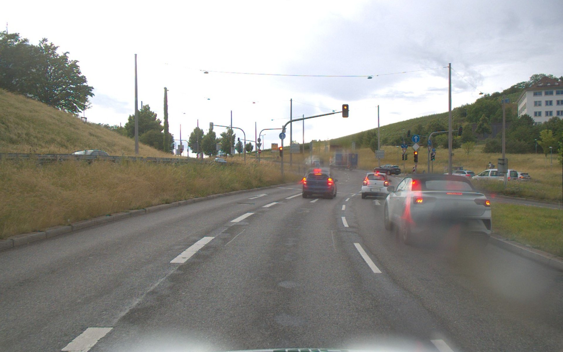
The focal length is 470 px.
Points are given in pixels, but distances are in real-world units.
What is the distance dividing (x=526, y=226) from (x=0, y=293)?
12.3 metres

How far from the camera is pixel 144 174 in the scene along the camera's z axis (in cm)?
1983

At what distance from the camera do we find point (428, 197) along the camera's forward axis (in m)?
9.66

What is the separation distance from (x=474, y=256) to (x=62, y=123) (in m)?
50.7

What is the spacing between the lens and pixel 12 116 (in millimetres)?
41990

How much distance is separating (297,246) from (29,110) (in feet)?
155

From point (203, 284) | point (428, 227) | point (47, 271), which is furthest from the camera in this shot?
point (428, 227)

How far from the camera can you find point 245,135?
6841 cm

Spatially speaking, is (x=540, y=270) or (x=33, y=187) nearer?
(x=540, y=270)

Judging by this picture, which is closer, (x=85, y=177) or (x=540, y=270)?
(x=540, y=270)

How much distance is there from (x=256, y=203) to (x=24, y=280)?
15.4m

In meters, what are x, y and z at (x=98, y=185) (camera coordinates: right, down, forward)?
(-5.67, 0.36, 14.34)

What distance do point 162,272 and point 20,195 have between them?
18.3 ft

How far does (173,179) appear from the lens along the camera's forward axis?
67.4ft

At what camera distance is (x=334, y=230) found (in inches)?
485

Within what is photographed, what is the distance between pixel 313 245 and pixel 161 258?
10.8 feet

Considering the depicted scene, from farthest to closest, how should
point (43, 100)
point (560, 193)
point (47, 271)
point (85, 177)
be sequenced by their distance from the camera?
point (43, 100), point (560, 193), point (85, 177), point (47, 271)

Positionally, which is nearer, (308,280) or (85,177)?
(308,280)

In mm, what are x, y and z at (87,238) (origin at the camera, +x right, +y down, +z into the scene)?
(-4207, 1312, 10022)

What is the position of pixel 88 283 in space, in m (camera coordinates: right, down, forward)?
(-2.65, 1.40, 6.34)

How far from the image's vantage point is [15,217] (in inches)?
389

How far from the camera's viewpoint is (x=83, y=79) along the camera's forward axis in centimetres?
6674

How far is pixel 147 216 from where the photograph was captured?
569 inches
